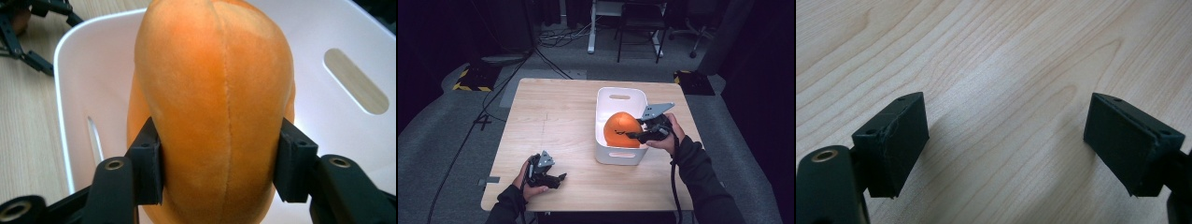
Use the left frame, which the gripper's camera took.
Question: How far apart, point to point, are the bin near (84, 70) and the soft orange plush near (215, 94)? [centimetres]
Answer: 12.1 cm.

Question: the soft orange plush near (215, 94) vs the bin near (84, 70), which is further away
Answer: The bin.

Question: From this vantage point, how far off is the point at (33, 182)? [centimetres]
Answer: 21.8 cm.

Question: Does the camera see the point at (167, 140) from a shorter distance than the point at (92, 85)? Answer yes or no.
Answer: Yes.

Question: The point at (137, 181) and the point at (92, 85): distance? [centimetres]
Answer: 11.7 cm.

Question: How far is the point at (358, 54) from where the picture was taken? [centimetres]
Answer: 19.8 cm.

